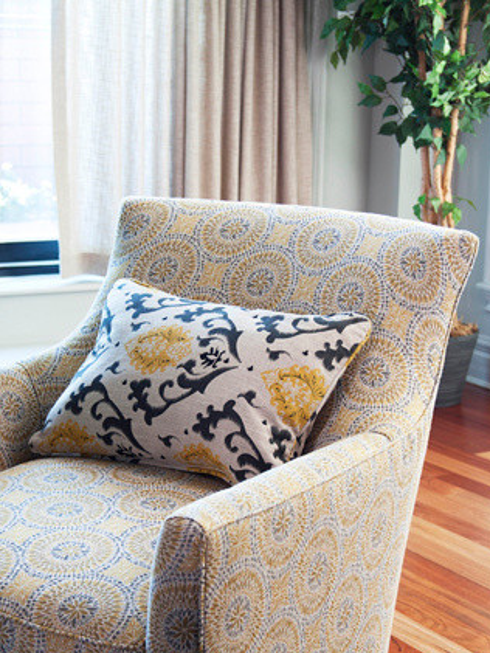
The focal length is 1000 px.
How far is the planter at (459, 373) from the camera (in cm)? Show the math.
Edge pixels: (464, 335), (446, 407)
True size ≈ 25.8 cm
Size in pixels = √((464 - 446)² + (407 - 335)²) = 74 px
Depth = focal length × true size / size in pixels = 1000 × 25.8 / 74 = 348.6 cm
